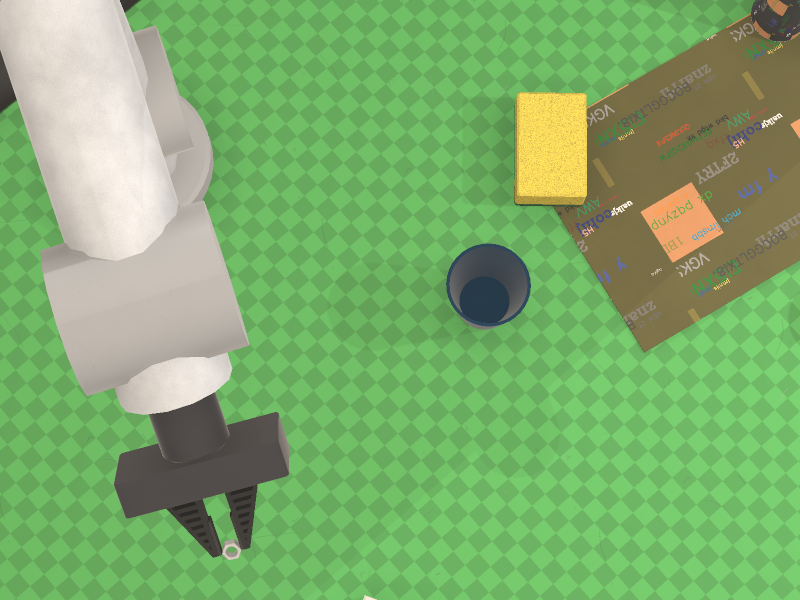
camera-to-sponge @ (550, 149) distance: 5.4 ft
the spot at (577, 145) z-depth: 5.4 ft
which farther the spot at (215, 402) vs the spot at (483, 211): The spot at (483, 211)
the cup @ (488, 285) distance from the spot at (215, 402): 1.5 ft
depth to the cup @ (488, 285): 5.5 ft
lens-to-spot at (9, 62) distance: 4.0 ft
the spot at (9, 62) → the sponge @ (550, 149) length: 2.0 ft
